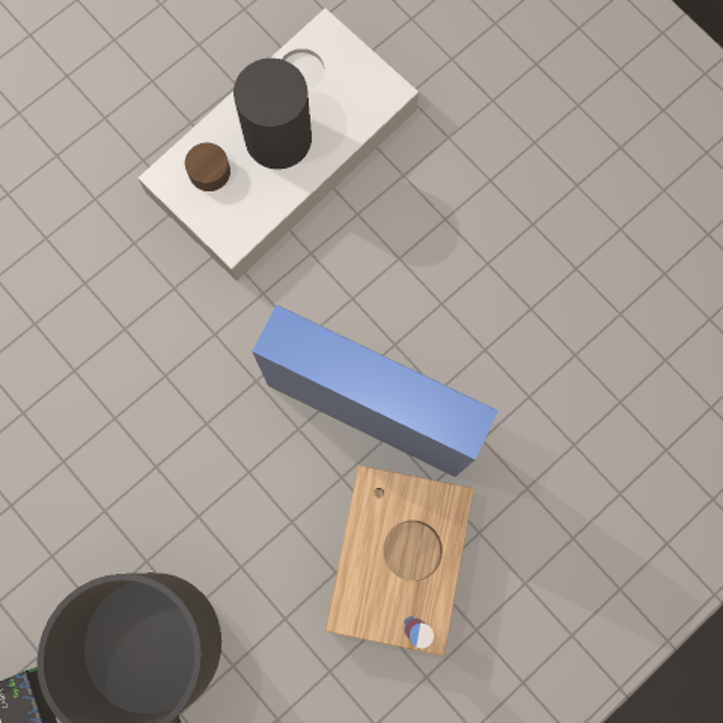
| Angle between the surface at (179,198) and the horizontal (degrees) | 0 |
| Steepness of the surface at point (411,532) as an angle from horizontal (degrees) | 0 |
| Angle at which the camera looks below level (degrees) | 78 |
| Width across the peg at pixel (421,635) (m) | 0.01 |
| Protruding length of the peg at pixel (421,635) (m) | 0.06 |
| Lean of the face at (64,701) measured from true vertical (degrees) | 0 |
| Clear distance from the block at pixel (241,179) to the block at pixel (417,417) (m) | 0.05 |
